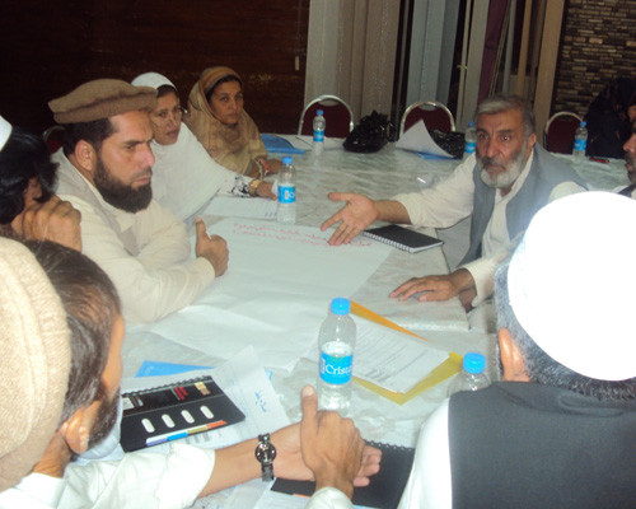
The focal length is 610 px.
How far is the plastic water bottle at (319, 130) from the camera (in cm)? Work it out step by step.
Edge pixels: (319, 109), (318, 155)
Actual size ~ 28.8 cm
Size in pixels = sqrt((319 - 318)**2 + (155 - 109)**2) = 46 px
Distance = focal length * actual size / size in pixels = 610 * 28.8 / 46 = 381.9 cm
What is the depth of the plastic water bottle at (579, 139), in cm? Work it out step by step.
Edge pixels: (582, 119), (577, 159)
Actual size ~ 27.0 cm
Size in pixels = sqrt((582 - 577)**2 + (159 - 119)**2) = 40 px
Distance = focal length * actual size / size in pixels = 610 * 27.0 / 40 = 411.8 cm
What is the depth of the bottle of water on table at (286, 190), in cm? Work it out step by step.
Edge pixels: (286, 156), (286, 223)
Actual size ~ 27.9 cm
Size in pixels = 223 - 156 = 67 px
Distance = focal length * actual size / size in pixels = 610 * 27.9 / 67 = 254.0 cm
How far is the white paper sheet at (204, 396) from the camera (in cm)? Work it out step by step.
Edge pixels: (119, 436), (278, 395)
Actual size ~ 35.7 cm
Size in pixels = sqrt((278 - 119)**2 + (436 - 395)**2) = 164 px
Distance = focal length * actual size / size in pixels = 610 * 35.7 / 164 = 132.8 cm
